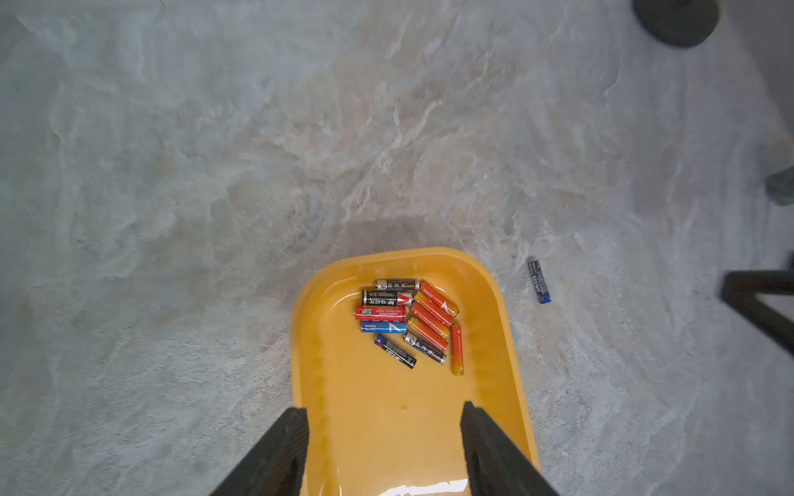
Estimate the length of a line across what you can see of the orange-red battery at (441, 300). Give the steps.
Physical size: about 4.3 cm
Edges: (421, 284), (457, 313)
Size in pixels = sqrt((457 - 421)^2 + (313 - 284)^2) = 46 px
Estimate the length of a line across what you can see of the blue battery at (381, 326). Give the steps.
Physical size: about 4.2 cm
Edges: (360, 326), (406, 328)
Size in pixels = sqrt((406 - 360)^2 + (328 - 326)^2) = 46 px
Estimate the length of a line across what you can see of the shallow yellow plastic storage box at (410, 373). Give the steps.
Physical size: about 17.1 cm
Edges: (292, 384), (517, 365)
Size in pixels = sqrt((517 - 292)^2 + (384 - 365)^2) = 226 px
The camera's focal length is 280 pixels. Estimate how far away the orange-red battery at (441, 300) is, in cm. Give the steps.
Depth = focal length * physical size / size in pixels = 280 * 4.3 / 46 = 26.2 cm
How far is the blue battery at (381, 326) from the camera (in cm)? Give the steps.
Depth = focal length * physical size / size in pixels = 280 * 4.2 / 46 = 25.6 cm
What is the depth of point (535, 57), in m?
0.34
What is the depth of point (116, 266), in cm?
25.6
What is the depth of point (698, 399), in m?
0.28
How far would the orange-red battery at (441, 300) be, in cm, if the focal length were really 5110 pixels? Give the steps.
Depth = focal length * physical size / size in pixels = 5110 * 4.3 / 46 = 477.7 cm
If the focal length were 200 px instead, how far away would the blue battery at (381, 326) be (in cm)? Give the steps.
Depth = focal length * physical size / size in pixels = 200 * 4.2 / 46 = 18.3 cm
